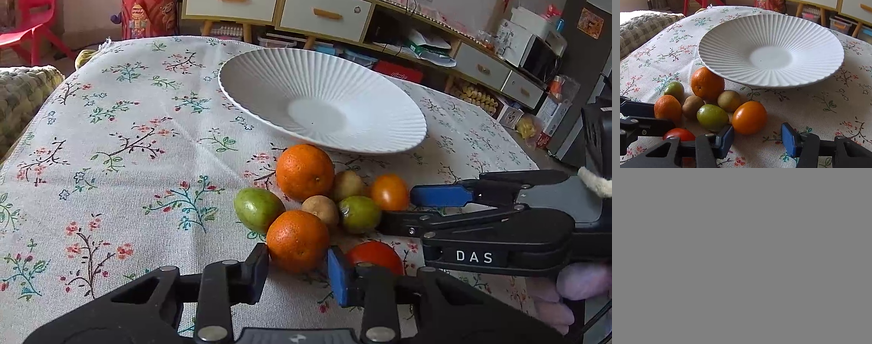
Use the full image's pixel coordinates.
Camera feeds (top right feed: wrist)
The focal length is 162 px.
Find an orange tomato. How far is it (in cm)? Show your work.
Position in the image: (749, 117)
Edge pixels: (742, 104), (756, 132)
Apparent size = √((756 − 742)² + (132 − 104)²) = 31 px
Actual size ≈ 2.9 cm
Depth = focal length × actual size ÷ apparent size = 162 × 2.9 ÷ 31 = 15.2 cm
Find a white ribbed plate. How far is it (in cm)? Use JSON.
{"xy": [818, 46], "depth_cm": 23.2}
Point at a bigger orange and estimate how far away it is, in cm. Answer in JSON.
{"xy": [707, 83], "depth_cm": 17.2}
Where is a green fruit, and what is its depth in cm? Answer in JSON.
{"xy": [712, 117], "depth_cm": 13.7}
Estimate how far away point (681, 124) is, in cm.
16.6
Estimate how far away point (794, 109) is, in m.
0.180
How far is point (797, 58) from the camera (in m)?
0.238
